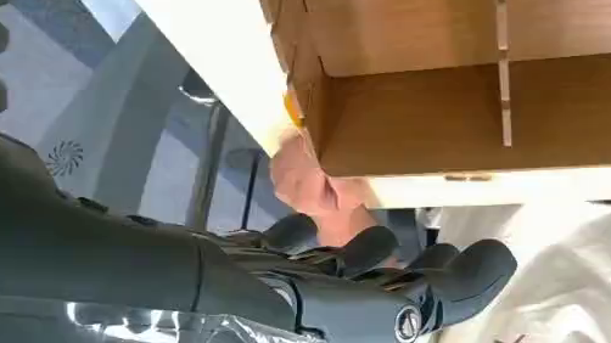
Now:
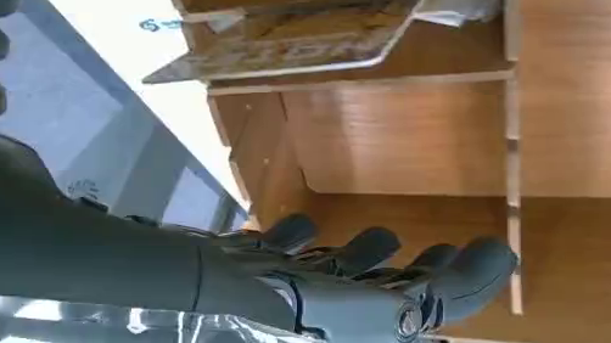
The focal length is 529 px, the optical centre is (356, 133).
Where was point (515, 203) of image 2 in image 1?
[504, 46]
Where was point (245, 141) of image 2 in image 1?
[281, 22]
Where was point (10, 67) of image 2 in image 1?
out of view
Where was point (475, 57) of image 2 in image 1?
out of view
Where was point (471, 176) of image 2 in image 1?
[465, 47]
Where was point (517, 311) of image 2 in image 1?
[507, 144]
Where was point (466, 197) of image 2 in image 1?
[460, 68]
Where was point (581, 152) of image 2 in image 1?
[552, 18]
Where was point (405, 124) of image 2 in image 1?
[409, 5]
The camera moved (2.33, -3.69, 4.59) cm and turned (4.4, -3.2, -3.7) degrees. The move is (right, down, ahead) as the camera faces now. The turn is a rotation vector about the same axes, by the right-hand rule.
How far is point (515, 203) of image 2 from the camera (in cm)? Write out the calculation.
In image 1: (504, 46)
Lens distortion: small
Without the rotation = (504, 46) rotated by (-4.4, 3.2, 3.7) degrees = (539, 97)
Parallax in y = 97 - 203 = -106 px
Pixels from centre = 97 - 133 = -36 px
Depth = (focal length · move down - pixels from centre · move ahead) / parallax = (529 · (-3.69) - (-36) · 4.59) / (-106) = (-1952.01 - (-165.24)) / (-106) = -1786.77 / (-106) = 16.9 cm
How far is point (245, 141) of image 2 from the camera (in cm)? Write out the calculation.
In image 1: (281, 22)
Lens distortion: small
Without the rotation = (281, 22) rotated by (-4.4, 3.2, 3.7) degrees = (318, 61)
Parallax in y = 61 - 141 = -80 px
Pixels from centre = 61 - 133 = -72 px
Depth = (focal length · move down - pixels from centre · move ahead) / parallax = (529 · (-3.69) - (-72) · 4.59) / (-80) = (-1952.01 - (-330.48)) / (-80) = -1621.53 / (-80) = 20.3 cm
